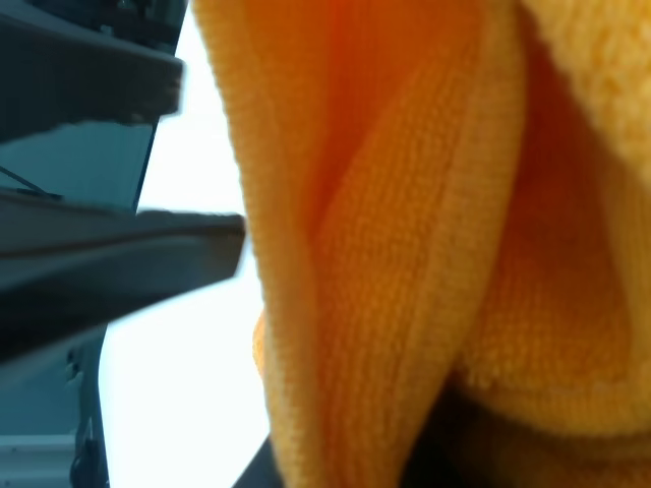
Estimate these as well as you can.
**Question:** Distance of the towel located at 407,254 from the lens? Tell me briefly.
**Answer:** Somewhere near 0.082 m.

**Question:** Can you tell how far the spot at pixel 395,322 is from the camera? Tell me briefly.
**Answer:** Looks like 0.081 m.

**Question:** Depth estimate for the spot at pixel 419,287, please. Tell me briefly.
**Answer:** About 0.082 m from the camera.

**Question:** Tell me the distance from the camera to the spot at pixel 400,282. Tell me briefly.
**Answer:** Its depth is about 0.082 m.

